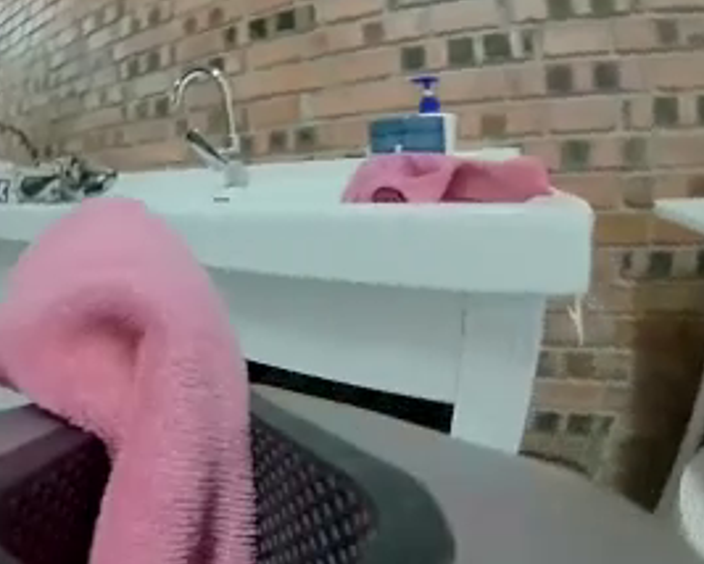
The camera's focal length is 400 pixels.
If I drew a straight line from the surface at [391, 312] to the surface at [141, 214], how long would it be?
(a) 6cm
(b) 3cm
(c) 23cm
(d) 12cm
c

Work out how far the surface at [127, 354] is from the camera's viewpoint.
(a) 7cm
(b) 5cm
a

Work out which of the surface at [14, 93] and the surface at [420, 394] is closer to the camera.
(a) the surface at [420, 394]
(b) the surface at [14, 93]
a

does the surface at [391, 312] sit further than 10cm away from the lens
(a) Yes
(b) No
a

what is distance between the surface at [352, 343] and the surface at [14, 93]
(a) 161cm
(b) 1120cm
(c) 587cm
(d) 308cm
a

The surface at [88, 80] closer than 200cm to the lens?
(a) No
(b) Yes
b

